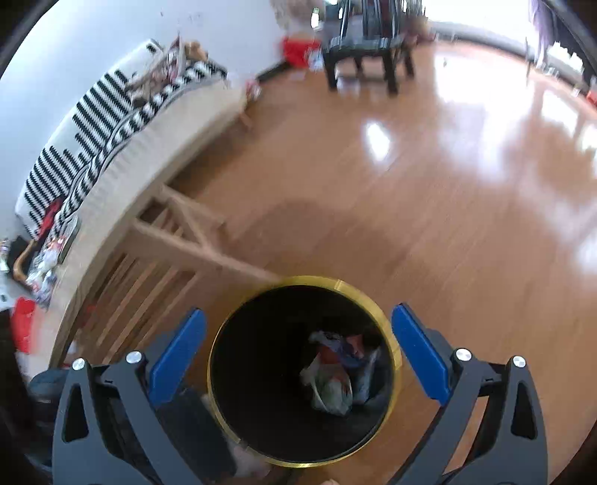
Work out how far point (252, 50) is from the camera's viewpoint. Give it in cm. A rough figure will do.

140

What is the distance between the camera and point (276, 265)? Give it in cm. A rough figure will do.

64

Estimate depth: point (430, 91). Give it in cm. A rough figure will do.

85

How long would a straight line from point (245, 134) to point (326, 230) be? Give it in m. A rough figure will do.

0.87

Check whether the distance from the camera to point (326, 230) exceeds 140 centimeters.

Nope.

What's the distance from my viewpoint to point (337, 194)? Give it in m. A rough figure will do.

0.70

